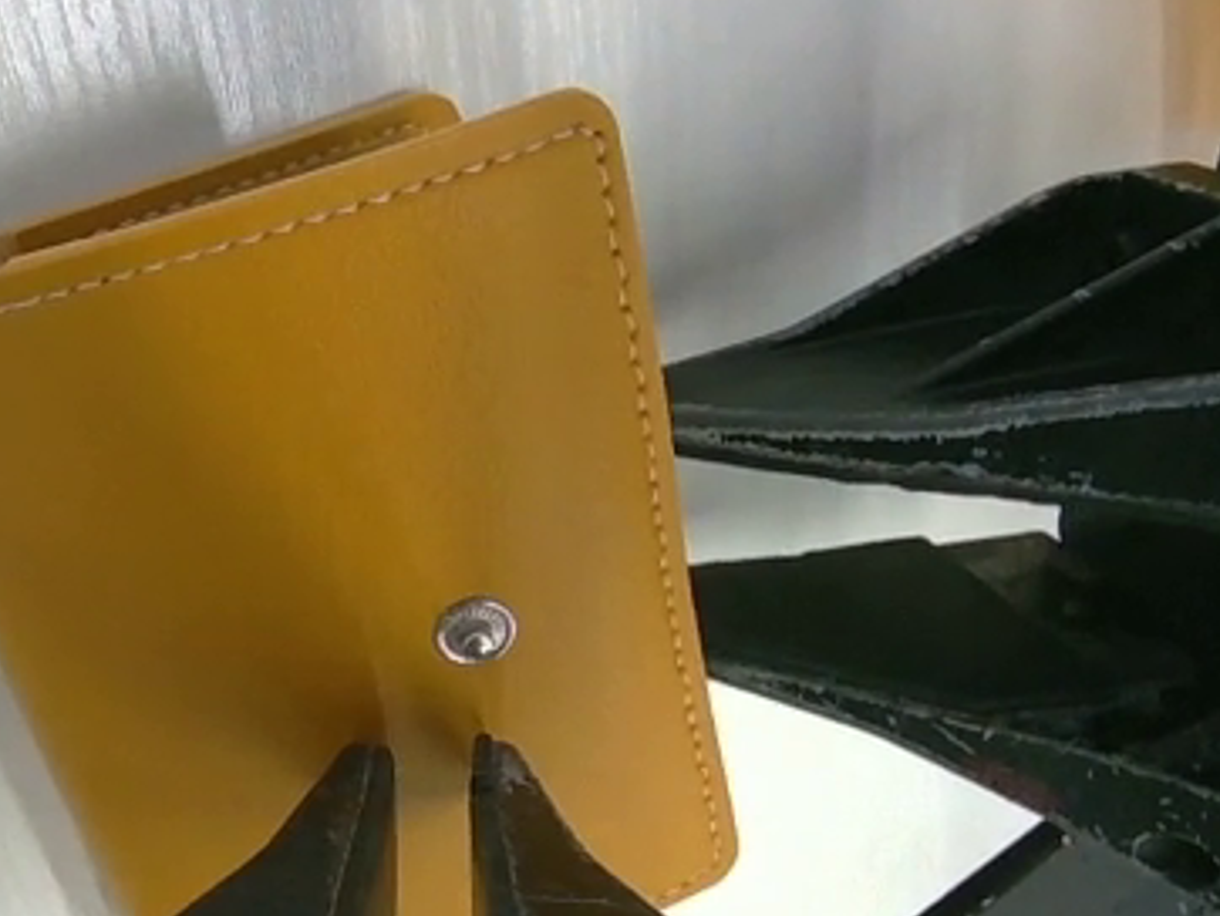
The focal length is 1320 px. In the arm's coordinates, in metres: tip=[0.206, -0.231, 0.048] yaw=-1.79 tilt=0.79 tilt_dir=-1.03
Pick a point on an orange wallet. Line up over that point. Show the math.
Orange wallet: pixel (305, 395)
Going straight down, the gripper lands at: (430, 777)
Gap right in the picture ≈ -0.015 m
Gap up in the picture ≈ 0.046 m
Picture right, in the arm's axes = (cos(yaw), sin(yaw)) = (cos(-1.79), sin(-1.79)) = (-0.217, -0.976)
Picture up, in the arm's axes = (-sin(yaw), cos(yaw)) = (0.976, -0.217)
Move = gap right × picture right + gap up × picture up = -0.015 × (-0.217, -0.976) + 0.046 × (0.976, -0.217) = (0.048, 0.005) m
Goal = tip + move = (0.206, -0.231) + (0.048, 0.005) = (0.254, -0.226) m
Distance to move = √(0.048² + 0.005²) = 0.048 m
Lined up before the move (within 0.02 m)? 0.048 ≥ 0.02, so no
